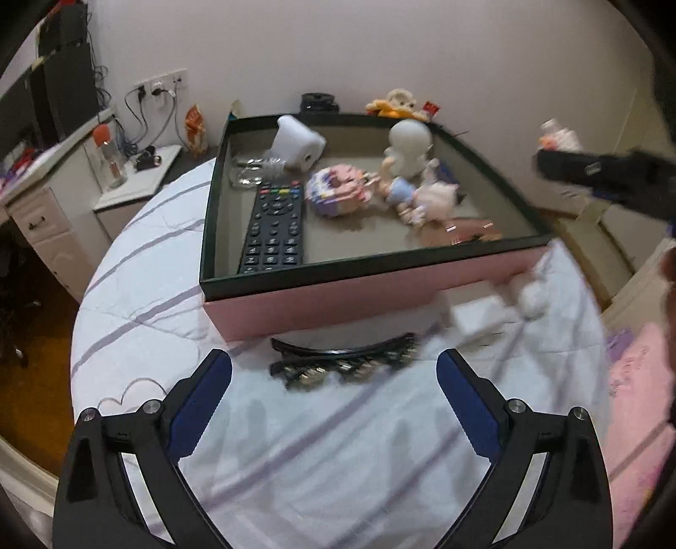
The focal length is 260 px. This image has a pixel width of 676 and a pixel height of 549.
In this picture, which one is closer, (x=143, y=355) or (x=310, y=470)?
(x=310, y=470)

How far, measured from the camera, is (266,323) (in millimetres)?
145

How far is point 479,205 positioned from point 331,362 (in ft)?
0.808

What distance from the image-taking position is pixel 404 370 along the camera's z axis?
15.1 cm

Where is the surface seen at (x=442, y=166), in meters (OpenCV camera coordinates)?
(0.141, -0.143, 0.289)

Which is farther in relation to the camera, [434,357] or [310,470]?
[434,357]

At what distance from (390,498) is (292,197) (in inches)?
9.14

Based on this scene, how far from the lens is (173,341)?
0.144 meters

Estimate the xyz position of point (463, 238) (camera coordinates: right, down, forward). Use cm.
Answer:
(9.1, -2.7, 16.2)

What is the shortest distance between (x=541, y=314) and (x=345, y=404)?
0.650 feet

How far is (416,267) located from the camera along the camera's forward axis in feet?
0.461

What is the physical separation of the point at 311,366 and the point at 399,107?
0.942m

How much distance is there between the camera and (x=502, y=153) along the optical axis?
123.6 centimetres

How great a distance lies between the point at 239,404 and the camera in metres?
0.128

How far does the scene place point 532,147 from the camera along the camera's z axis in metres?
1.194

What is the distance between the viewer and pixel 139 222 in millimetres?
208

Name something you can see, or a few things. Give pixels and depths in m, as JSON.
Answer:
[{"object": "striped bed", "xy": [296, 456], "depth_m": 0.113}, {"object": "black hair clip", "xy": [342, 363], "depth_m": 0.145}]

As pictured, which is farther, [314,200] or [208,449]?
[314,200]
